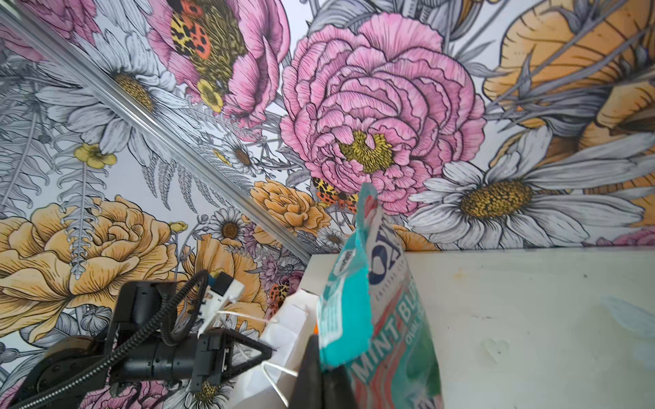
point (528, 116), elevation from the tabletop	26.1cm.
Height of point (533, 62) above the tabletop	31.9cm.
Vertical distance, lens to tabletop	48.3cm.
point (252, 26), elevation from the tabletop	53.9cm.
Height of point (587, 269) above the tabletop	0.0cm.
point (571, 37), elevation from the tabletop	32.6cm.
